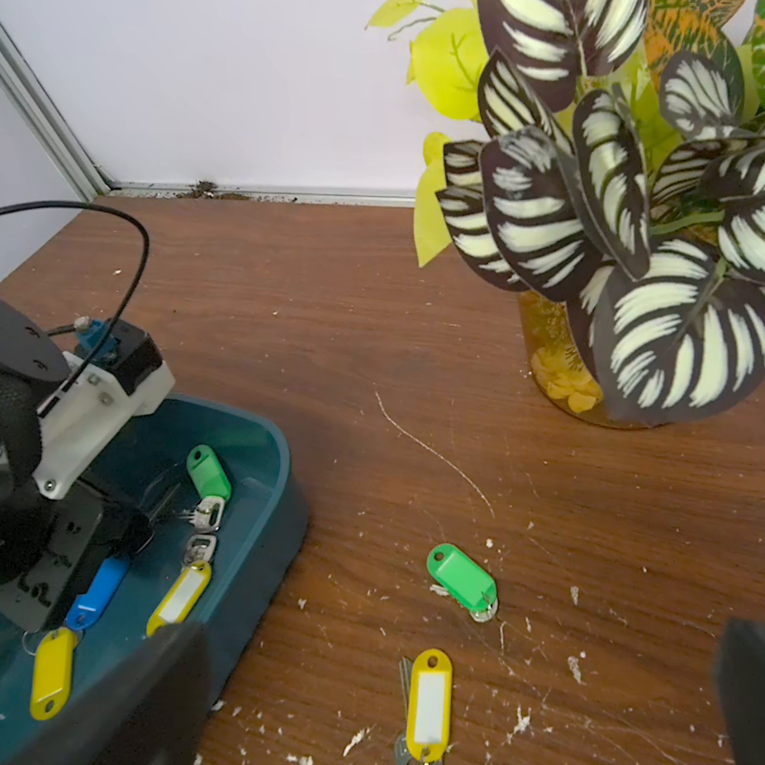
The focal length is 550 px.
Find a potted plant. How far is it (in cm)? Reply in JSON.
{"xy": [699, 190], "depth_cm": 18.3}
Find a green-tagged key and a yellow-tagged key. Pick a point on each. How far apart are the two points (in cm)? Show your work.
Green-tagged key: at (456, 572), depth: about 34.2 cm
Yellow-tagged key: at (54, 655), depth: about 35.0 cm
Difference in the image plane: about 26.0 cm
Depth difference = 35.0 - 34.2 = 0.8 cm
Total distance = sqrt(difference in the image plane^2 + depth difference^2) = sqrt(26.0^2 + 0.8^2) = 26.0 cm
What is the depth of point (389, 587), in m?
0.351
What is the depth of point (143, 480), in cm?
40.7
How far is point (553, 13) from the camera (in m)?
0.184
